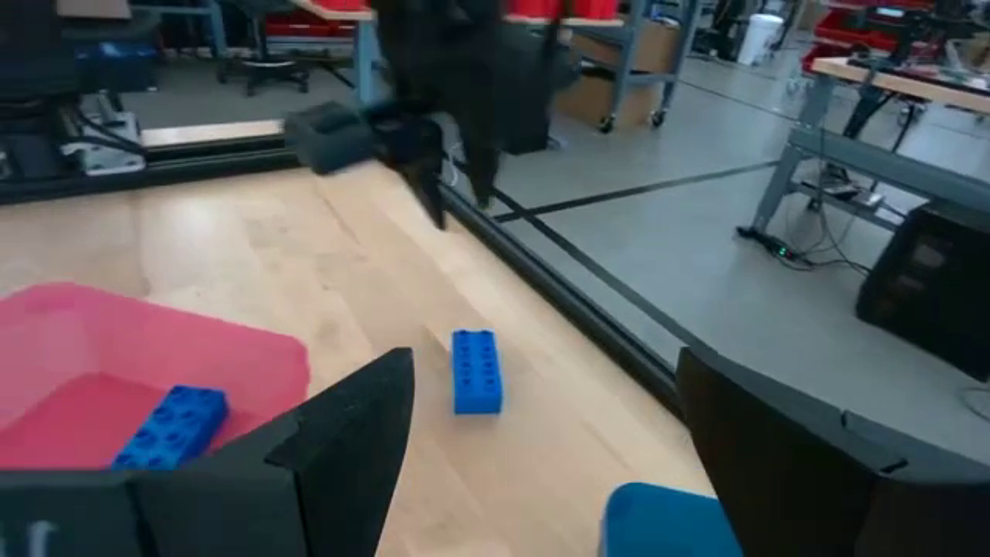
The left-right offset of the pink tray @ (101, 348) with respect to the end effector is 266 mm to the left.
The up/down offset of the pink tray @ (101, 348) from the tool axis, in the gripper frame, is 97 mm down.
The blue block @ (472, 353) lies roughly 252 mm from the fingertips.
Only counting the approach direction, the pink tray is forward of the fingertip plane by 187 mm.
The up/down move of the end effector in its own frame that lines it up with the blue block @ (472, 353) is 118 mm down.
